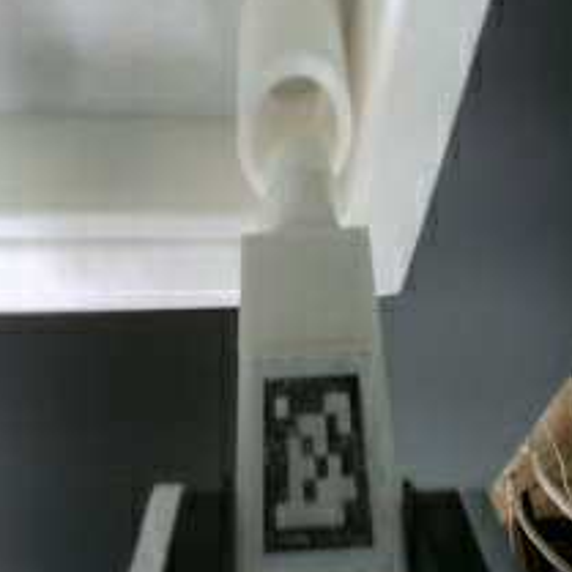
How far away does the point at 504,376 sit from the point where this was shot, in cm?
About 26.1 cm.
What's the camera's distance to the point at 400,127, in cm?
About 12.5 cm.
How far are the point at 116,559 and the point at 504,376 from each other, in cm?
About 30.5 cm.
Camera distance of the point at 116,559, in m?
About 0.360 m.
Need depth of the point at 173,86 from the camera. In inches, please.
About 5.7 in.
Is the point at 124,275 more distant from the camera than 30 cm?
No.
